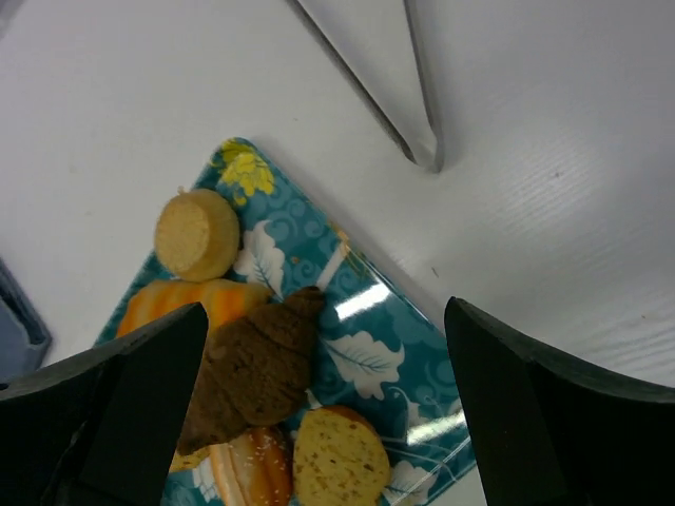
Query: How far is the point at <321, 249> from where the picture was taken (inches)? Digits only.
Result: 11.0
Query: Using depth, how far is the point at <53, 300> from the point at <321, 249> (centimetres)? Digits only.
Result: 31.2
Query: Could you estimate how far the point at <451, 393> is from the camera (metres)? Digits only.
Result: 0.244
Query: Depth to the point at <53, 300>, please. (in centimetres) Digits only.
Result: 41.6
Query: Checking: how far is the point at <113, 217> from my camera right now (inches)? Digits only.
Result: 14.7
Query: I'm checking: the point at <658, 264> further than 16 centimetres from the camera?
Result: yes
